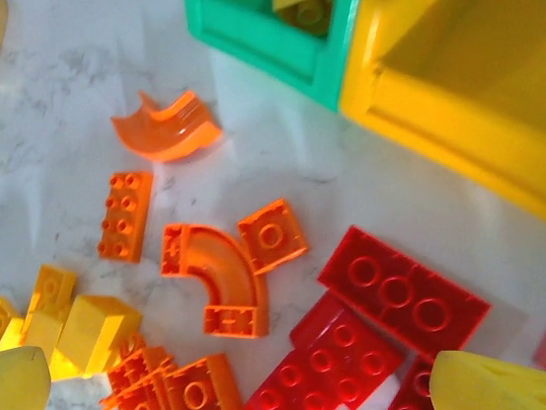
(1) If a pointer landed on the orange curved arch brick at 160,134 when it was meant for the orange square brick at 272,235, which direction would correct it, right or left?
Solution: Right
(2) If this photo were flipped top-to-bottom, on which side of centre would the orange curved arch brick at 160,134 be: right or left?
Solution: Left
